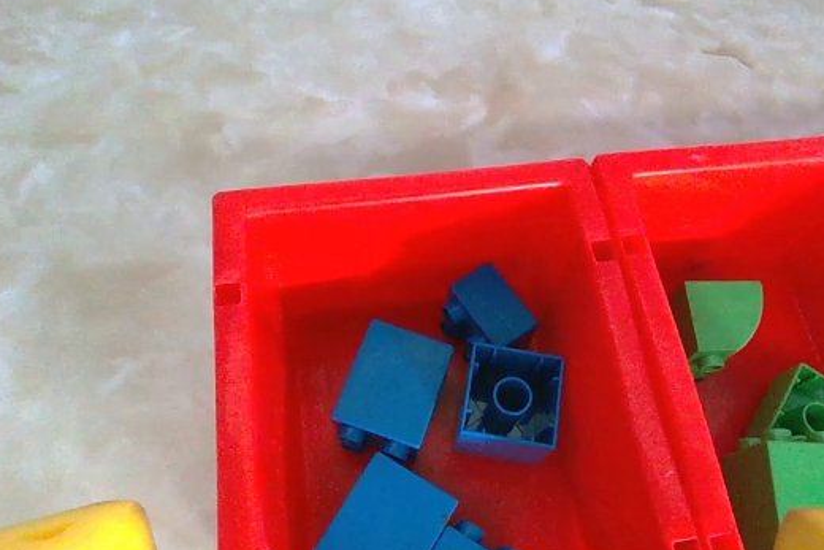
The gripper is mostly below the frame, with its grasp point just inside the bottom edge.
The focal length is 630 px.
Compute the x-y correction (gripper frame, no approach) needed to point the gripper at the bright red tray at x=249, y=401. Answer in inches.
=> 2.2 in to the left and 0.9 in down.
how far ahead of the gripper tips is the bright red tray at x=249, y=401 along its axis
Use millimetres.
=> About 68 mm.
